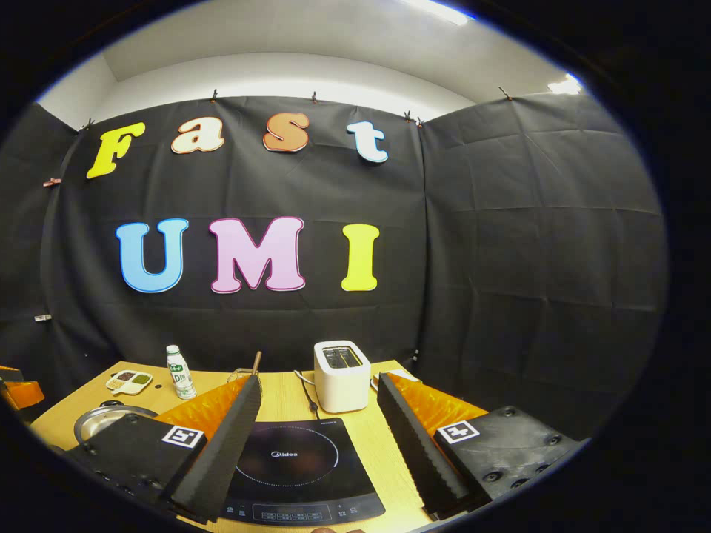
Give me the depth of the point at (326, 97). Answer in m.
0.977
Where along the depth axis is the point at (401, 280), counting from the camera (m)?
1.086
What is the distance between the camera and the point at (142, 361) (m)?
0.619
